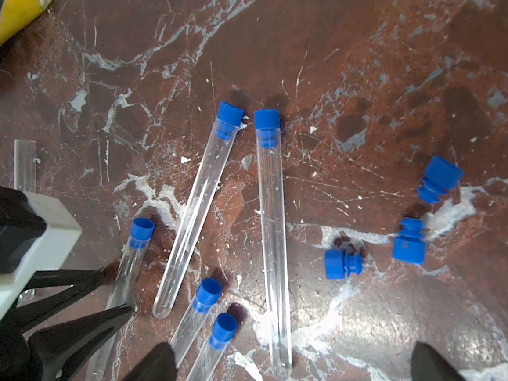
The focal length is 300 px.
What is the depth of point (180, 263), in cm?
22.3
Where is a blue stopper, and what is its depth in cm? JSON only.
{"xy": [442, 176], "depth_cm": 14.3}
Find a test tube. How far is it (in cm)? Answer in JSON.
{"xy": [228, 120], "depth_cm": 18.4}
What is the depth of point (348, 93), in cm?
16.9
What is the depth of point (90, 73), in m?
0.24
